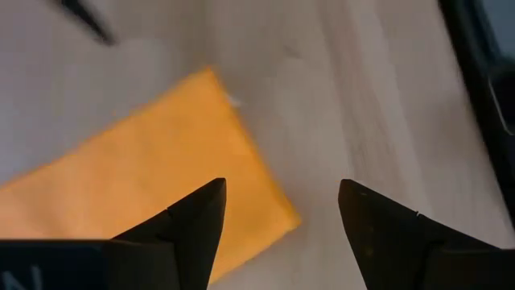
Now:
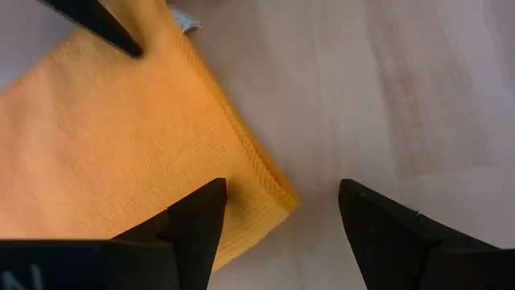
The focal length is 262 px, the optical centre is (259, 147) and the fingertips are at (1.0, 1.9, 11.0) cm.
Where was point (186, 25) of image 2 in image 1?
[231, 104]
